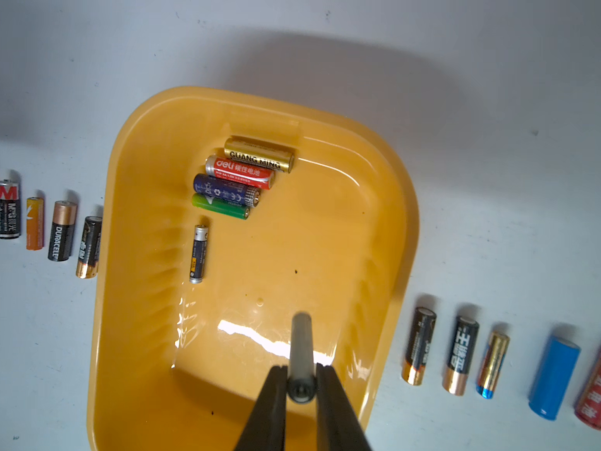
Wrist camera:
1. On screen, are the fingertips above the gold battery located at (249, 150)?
no
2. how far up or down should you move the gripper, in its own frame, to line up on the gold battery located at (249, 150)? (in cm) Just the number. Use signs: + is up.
5.4
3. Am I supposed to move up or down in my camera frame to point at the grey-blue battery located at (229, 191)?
up
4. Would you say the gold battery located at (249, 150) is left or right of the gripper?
left
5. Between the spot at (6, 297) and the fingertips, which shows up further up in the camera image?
the spot at (6, 297)
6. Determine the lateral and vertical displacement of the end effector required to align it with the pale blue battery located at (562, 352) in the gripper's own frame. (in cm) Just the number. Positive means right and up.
(16.5, -4.8)
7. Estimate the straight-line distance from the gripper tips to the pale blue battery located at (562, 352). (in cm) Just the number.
17.9
